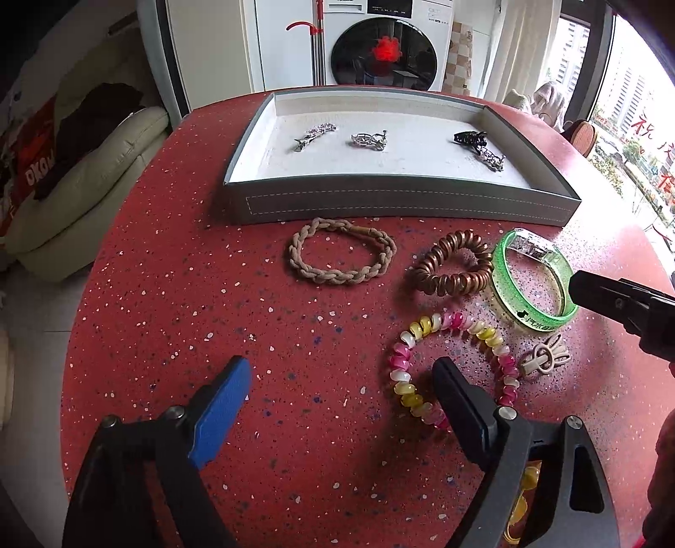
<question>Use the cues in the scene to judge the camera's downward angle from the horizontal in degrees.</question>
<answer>56</answer>
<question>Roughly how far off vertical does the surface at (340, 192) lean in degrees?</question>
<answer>1</answer>
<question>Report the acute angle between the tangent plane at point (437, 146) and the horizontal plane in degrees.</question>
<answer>1</answer>
